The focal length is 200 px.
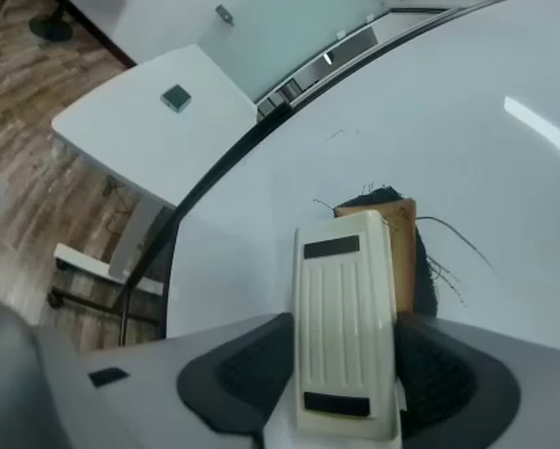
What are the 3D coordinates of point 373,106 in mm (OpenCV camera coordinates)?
(96, -131, 188)

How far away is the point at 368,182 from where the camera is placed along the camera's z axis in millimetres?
152

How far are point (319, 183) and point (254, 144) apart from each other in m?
0.196

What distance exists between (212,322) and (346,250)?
19.9 centimetres

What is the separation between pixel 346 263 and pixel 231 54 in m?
2.075

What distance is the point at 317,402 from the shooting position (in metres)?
0.080

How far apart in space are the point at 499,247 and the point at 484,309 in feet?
0.115

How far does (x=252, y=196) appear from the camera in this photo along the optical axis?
0.893 ft

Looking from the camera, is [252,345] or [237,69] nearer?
[252,345]

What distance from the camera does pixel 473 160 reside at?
0.301ft

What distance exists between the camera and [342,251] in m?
0.097

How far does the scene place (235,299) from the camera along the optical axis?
8.45 inches

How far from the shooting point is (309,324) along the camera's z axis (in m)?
0.095

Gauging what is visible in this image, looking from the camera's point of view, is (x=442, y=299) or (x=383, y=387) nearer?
(x=383, y=387)

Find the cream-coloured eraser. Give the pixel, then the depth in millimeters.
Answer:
[342,326], 85 millimeters

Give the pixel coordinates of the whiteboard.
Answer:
(556, 75)

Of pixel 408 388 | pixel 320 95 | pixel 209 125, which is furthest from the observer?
pixel 209 125

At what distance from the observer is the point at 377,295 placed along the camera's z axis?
3.23 inches

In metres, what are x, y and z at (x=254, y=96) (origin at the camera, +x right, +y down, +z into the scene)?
(-0.297, -1.191, 1.806)
